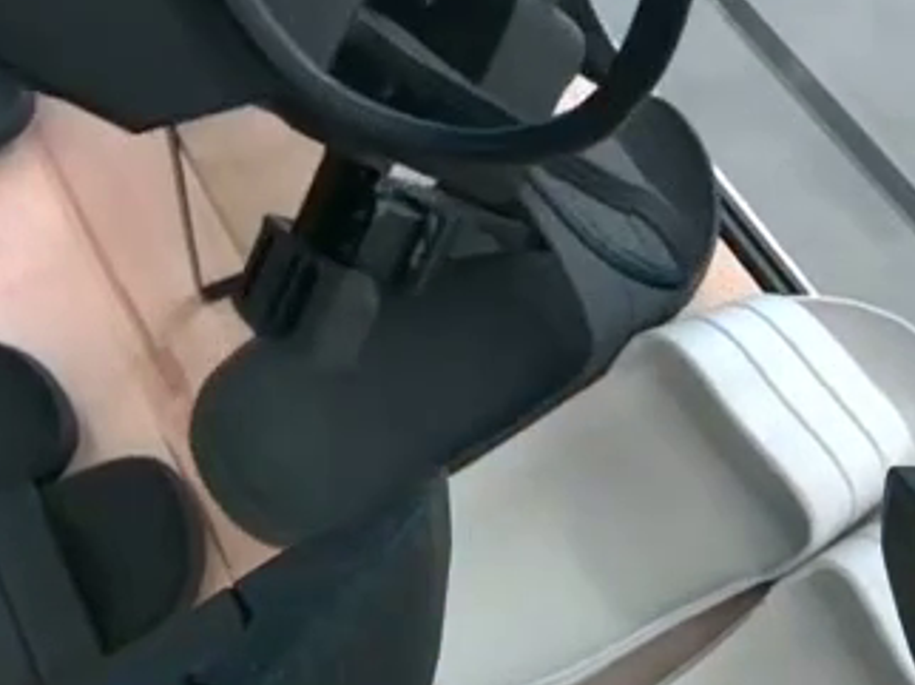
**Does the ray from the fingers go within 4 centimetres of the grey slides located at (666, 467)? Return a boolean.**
False

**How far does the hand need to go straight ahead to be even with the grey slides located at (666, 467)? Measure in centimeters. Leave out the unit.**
21.1

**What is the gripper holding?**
Nothing clearly visible in its grip.

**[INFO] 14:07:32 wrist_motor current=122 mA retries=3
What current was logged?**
The logged current was 122 mA.

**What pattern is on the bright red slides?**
The slides aren't red; they're black and pale grey or white.

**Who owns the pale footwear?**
I can't tell who owns it from a photo.

